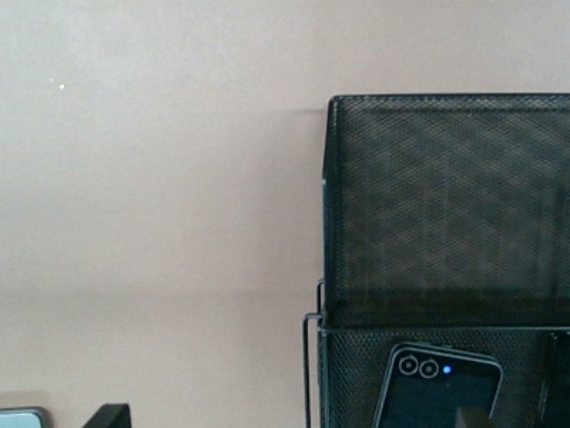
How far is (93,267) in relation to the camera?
0.508 meters

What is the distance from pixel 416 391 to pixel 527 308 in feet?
0.575

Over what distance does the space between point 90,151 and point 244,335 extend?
208mm

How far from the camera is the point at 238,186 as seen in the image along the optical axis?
1.559 ft

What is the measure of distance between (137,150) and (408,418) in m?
0.306

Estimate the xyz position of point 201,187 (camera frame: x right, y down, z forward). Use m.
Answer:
(-0.070, -0.022, 0.480)

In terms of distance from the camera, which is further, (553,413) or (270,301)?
(270,301)

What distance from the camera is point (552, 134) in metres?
0.432

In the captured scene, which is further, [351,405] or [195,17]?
[195,17]

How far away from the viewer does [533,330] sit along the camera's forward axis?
1.015 feet

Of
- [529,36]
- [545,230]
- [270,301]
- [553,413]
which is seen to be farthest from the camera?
[270,301]

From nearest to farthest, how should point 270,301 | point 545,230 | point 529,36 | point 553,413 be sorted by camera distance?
point 553,413
point 529,36
point 545,230
point 270,301

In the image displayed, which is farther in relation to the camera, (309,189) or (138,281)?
(138,281)

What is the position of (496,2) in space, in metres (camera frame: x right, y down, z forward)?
(0.166, -0.166, 0.419)

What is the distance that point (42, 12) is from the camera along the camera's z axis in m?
0.467

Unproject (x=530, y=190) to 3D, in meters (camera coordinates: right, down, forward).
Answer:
(0.205, -0.020, 0.442)

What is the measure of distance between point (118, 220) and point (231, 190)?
0.104 m

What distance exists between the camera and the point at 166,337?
51.3cm

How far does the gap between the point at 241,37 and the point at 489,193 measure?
0.240 m

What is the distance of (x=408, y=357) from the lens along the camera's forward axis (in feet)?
1.112

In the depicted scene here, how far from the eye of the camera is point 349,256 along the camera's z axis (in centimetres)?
47.4

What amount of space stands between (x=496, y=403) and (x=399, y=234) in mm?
164

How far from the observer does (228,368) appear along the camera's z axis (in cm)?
51.1
